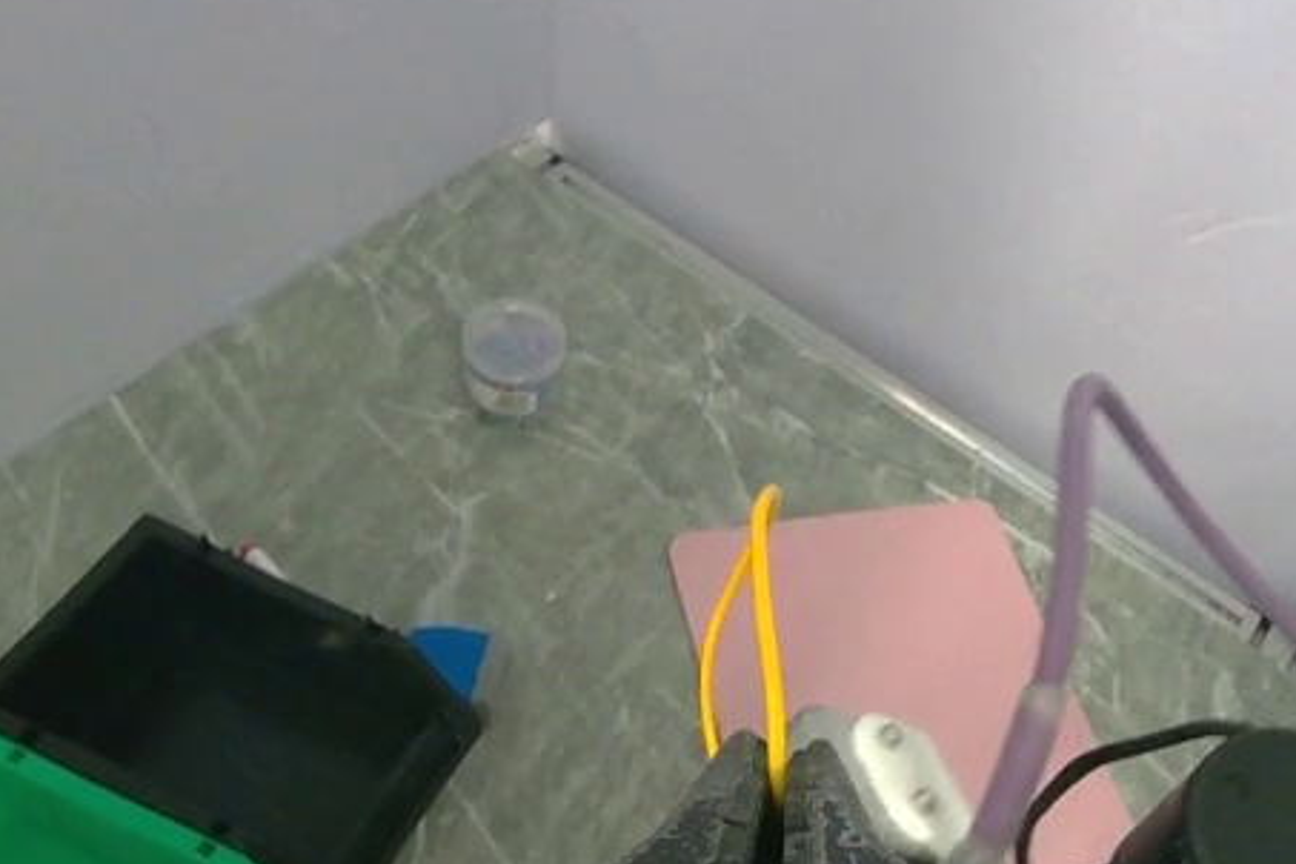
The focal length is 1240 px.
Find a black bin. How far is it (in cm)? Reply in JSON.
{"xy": [218, 696], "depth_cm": 61.9}
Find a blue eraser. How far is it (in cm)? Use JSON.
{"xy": [456, 648], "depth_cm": 64.4}
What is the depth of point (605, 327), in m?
0.813
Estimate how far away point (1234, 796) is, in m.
0.294
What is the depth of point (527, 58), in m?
0.849
